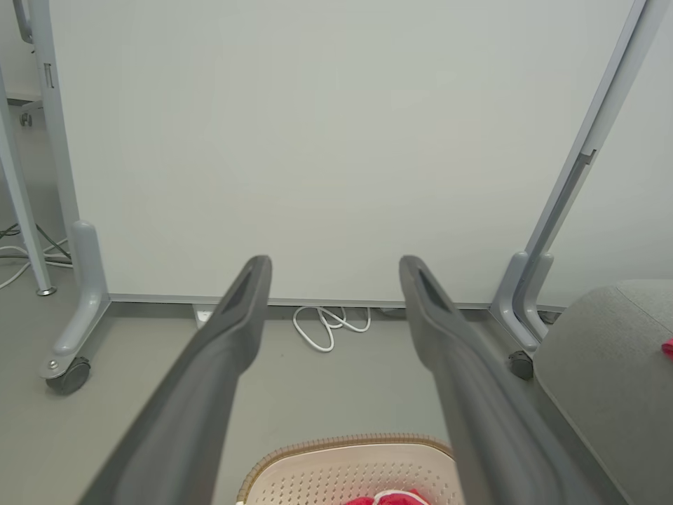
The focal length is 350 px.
closer one (the point at (417, 226), the point at (583, 258)): The point at (417, 226)
distance camera to the point at (378, 343): 82cm
depth of the point at (359, 249): 75cm
camera range to the point at (462, 247): 79cm
relative depth the point at (470, 172) wrt the point at (225, 81): 15cm
Euclidean distance the point at (378, 343) to the point at (583, 258): 58cm
